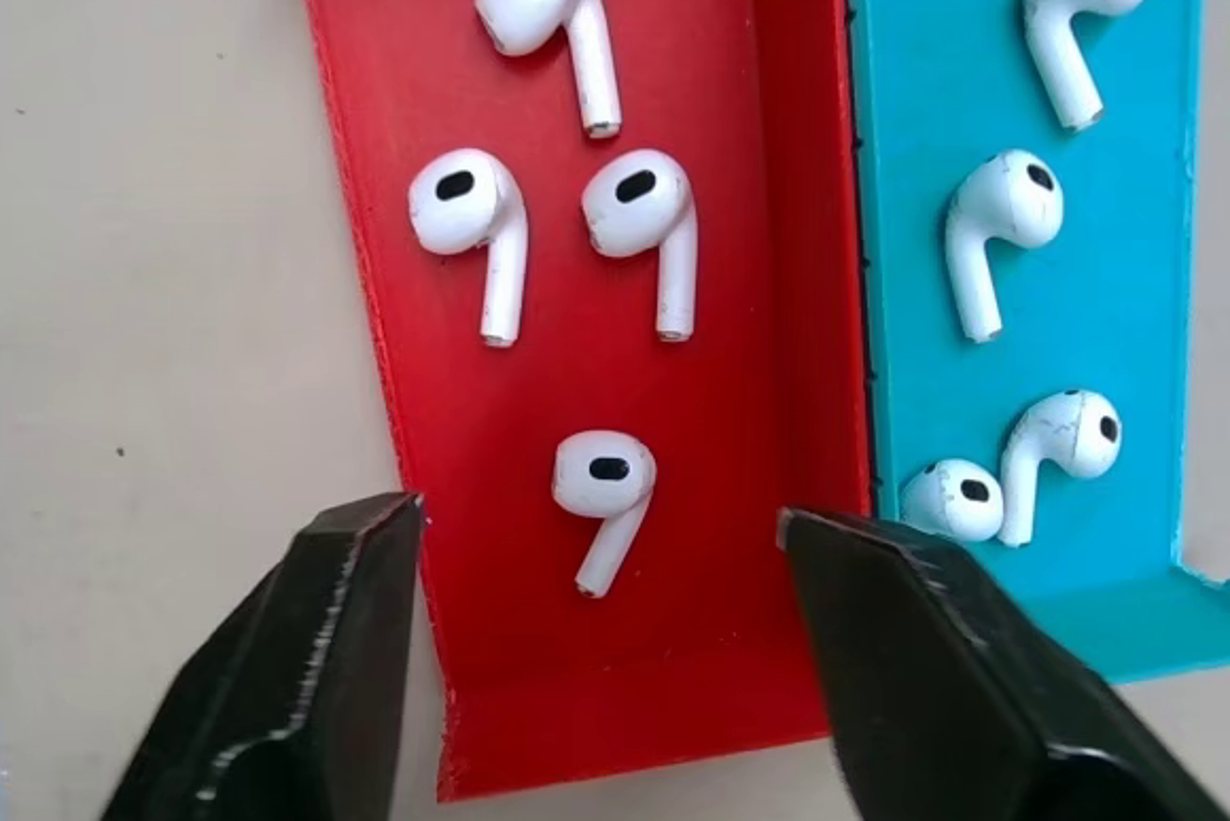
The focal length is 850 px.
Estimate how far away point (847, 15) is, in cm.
10.9
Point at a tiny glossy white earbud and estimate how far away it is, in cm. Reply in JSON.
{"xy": [605, 467], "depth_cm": 13.8}
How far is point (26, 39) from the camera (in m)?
0.132
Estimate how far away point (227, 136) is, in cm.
13.7
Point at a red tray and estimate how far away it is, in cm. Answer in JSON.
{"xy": [686, 667], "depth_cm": 15.2}
